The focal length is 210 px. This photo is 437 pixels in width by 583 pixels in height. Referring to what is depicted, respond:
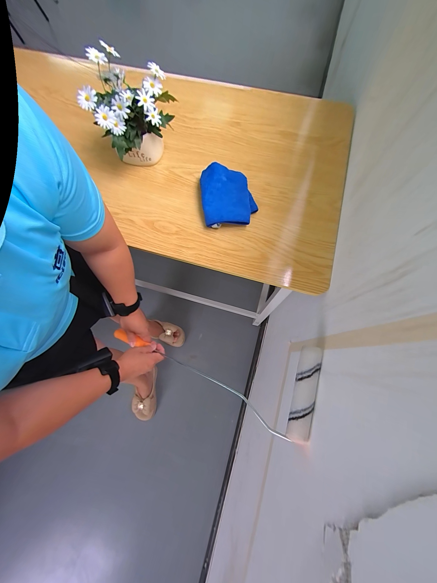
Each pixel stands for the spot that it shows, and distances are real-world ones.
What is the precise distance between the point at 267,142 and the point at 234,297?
74.7cm

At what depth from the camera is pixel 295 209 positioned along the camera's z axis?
49.4 cm

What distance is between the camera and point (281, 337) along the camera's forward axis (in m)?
0.992

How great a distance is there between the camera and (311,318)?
921 mm

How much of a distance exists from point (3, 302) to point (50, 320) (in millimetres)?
75

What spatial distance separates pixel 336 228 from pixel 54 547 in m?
1.638

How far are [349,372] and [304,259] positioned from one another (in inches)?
9.69

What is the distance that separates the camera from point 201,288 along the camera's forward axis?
1.192m

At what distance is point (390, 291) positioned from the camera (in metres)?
0.252

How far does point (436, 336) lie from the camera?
179 millimetres

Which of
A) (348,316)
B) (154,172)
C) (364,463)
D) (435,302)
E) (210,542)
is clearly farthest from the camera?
(210,542)

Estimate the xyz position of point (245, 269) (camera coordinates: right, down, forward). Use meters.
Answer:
(0.058, -0.047, 0.454)

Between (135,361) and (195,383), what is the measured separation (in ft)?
2.378

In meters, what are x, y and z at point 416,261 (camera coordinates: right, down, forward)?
(0.208, -0.031, 0.224)

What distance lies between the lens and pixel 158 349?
531mm

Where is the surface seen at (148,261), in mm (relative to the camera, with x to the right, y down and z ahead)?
(-398, -171, 1203)

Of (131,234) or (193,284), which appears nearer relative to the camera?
(131,234)

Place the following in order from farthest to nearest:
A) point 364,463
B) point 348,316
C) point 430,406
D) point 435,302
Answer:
1. point 348,316
2. point 364,463
3. point 435,302
4. point 430,406

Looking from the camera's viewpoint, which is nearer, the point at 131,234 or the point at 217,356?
the point at 131,234

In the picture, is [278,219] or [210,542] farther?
[210,542]

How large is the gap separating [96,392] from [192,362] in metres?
0.735

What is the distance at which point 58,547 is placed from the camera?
0.917 m

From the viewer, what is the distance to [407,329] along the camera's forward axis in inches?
8.37
